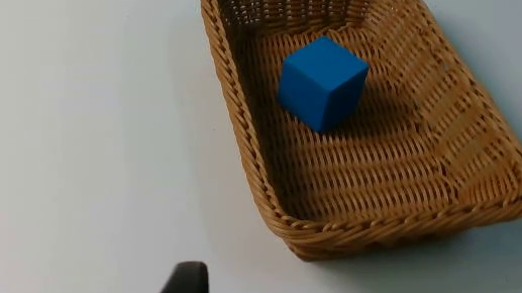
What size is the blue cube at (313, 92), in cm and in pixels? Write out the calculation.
Real size ≈ 6.9 cm
Edges: (297, 117), (343, 49)
Apparent size = √((343 - 297)² + (117 - 49)²) = 82 px
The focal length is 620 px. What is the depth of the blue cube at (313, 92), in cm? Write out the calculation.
Depth = focal length · real size / apparent size = 620 · 6.9 / 82 = 52.2 cm
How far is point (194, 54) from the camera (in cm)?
59.9
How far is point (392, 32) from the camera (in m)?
0.587
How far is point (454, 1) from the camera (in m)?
0.682
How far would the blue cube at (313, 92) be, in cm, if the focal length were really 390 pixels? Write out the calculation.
Depth = focal length · real size / apparent size = 390 · 6.9 / 82 = 32.8 cm
